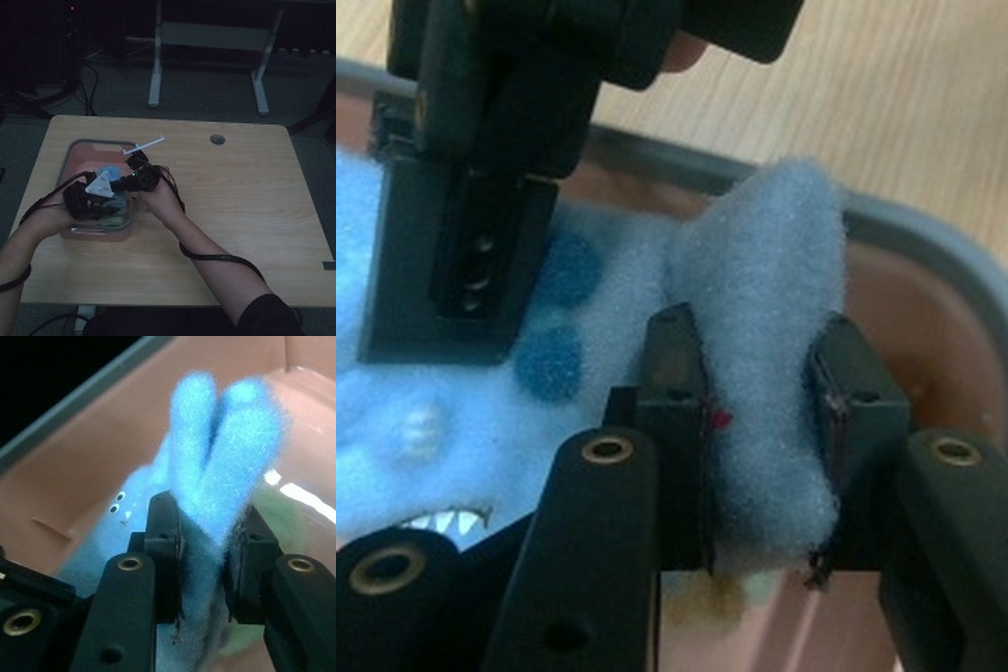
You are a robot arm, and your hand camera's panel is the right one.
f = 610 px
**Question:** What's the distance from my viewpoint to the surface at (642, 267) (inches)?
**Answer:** approximately 3.8 in

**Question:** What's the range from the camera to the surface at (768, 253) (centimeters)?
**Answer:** approximately 8.3 cm

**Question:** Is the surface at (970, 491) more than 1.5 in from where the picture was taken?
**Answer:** yes

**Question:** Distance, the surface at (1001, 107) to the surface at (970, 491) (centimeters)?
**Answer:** approximately 20.1 cm

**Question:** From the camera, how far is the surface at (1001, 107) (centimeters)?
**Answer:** approximately 21.4 cm

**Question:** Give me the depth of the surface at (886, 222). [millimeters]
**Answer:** approximately 115 mm

